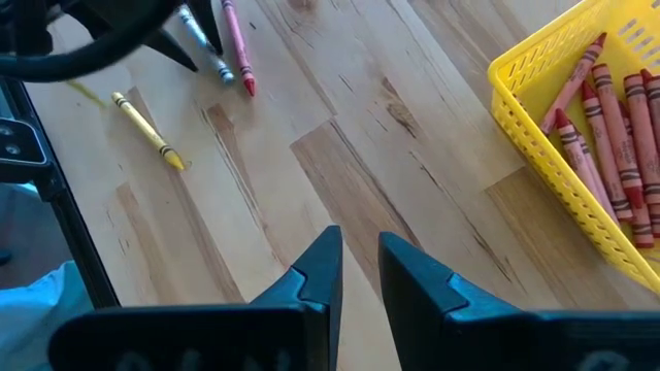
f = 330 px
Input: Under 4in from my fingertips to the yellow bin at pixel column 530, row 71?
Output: no
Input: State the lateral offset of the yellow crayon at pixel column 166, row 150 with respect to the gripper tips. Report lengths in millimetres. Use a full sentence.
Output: Lining my fingers up with the yellow crayon at pixel column 166, row 150 takes a sideways move of 146mm left.
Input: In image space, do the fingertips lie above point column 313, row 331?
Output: Yes.
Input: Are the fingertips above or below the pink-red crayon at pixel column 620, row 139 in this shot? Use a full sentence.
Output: In the shot, the fingertips are below the pink-red crayon at pixel column 620, row 139.
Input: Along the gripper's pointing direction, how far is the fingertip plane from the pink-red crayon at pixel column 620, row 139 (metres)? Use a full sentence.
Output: The gripper's remaining advance to be level with the pink-red crayon at pixel column 620, row 139 is 0.104m.
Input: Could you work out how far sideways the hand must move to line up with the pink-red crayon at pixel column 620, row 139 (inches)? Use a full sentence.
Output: Measured sideways from the fingers, the position of the pink-red crayon at pixel column 620, row 139 is 6.4in right.
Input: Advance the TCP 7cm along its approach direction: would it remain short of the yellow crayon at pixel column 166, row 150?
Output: yes
